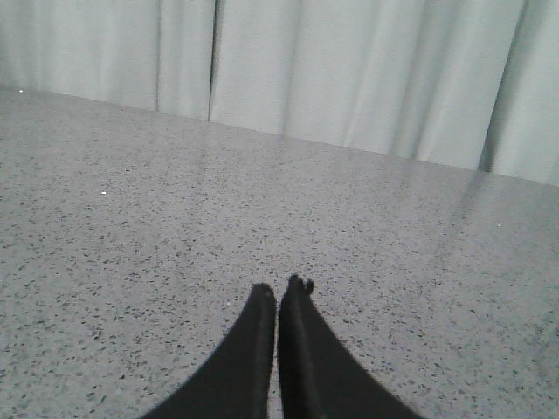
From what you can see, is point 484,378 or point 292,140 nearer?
point 484,378

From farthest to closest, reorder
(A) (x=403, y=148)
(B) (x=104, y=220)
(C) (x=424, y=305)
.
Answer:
(A) (x=403, y=148), (B) (x=104, y=220), (C) (x=424, y=305)

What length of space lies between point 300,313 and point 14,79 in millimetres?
607

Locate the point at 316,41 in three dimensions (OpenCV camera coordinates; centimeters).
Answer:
(4.9, -20.0, 57.5)

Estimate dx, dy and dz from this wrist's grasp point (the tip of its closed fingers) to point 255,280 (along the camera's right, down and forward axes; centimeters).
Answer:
(-1.6, 2.6, 16.9)

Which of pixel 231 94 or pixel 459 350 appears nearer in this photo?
pixel 459 350

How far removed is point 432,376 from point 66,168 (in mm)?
337

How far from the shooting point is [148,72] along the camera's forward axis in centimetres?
56.4

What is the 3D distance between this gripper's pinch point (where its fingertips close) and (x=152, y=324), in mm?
139

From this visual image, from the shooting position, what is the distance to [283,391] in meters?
0.104

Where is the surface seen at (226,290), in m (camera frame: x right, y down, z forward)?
(-0.033, 0.062, 0.270)

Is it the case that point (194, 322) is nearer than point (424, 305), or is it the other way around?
point (194, 322)

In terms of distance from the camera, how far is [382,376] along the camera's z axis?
0.228m

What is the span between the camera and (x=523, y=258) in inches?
15.42

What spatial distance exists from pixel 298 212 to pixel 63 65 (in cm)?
38.0

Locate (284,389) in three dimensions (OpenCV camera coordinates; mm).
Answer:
(1, 46, 101)

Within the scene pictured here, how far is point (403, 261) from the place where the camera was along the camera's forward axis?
345 mm

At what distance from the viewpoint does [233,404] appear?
6.4 centimetres

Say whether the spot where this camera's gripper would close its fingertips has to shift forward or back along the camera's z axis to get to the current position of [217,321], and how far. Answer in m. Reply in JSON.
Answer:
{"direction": "forward", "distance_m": 0.127}

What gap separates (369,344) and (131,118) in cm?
43.1

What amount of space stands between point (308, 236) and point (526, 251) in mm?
214

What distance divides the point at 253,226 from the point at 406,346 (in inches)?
5.97

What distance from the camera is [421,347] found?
25.5 centimetres

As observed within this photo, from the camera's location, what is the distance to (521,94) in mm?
595

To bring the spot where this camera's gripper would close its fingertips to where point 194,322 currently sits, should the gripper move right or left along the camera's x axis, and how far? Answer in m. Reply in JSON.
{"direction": "left", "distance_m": 0.047}

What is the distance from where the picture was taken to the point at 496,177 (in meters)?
0.619

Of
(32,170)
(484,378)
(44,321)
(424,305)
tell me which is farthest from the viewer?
(32,170)
